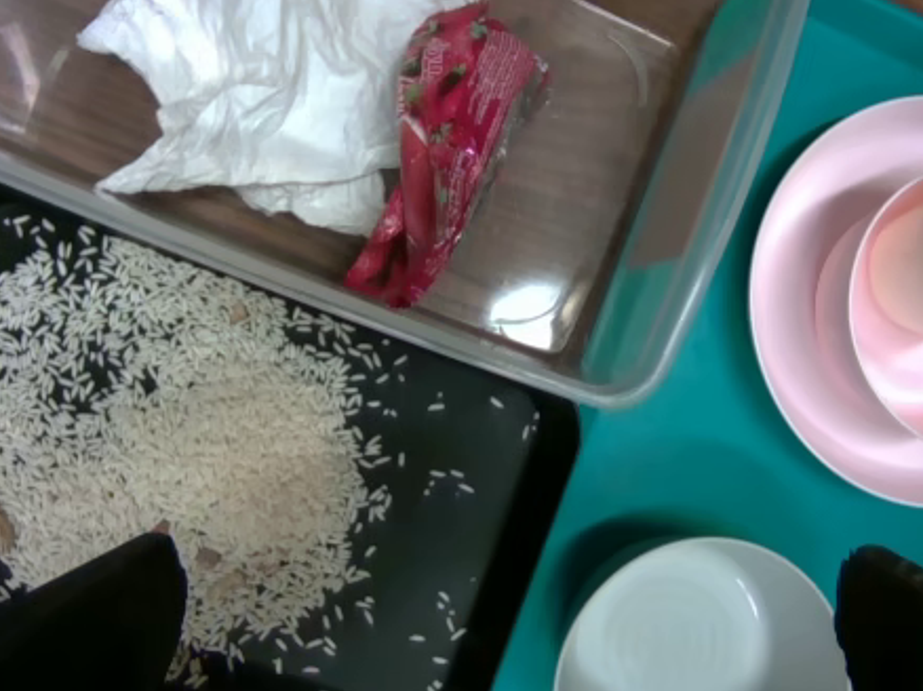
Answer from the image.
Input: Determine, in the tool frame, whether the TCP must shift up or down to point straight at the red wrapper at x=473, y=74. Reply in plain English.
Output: To aim directly at the red wrapper at x=473, y=74, the end effector must shift, in its own frame, up.
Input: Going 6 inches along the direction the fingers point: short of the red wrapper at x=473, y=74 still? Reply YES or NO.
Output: YES
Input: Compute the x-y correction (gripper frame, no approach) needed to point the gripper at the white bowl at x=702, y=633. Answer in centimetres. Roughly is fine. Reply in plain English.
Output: The sideways and vertical offset from the gripper's axis to the white bowl at x=702, y=633 is 9 centimetres right and 19 centimetres down.
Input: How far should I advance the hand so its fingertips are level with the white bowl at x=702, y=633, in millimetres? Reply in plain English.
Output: To be level with the white bowl at x=702, y=633, the gripper must still advance 146 millimetres.
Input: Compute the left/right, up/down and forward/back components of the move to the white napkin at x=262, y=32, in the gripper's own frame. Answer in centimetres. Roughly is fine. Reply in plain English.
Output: In the end effector's own frame, reaching the white napkin at x=262, y=32 takes a move of 10 centimetres left, 6 centimetres up and 21 centimetres forward.
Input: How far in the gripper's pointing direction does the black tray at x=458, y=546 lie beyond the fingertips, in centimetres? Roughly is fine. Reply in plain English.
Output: Measured along the approach axis, the fingertips are short of the black tray at x=458, y=546 by 16 centimetres.
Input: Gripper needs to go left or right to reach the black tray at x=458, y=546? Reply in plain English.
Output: Measured against the claw, the black tray at x=458, y=546 lies left.
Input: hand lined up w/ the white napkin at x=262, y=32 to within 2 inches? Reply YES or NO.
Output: NO
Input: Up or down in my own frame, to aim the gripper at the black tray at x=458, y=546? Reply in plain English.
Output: In the gripper's own frame, pointing straight at the black tray at x=458, y=546 requires the gripper to move down.
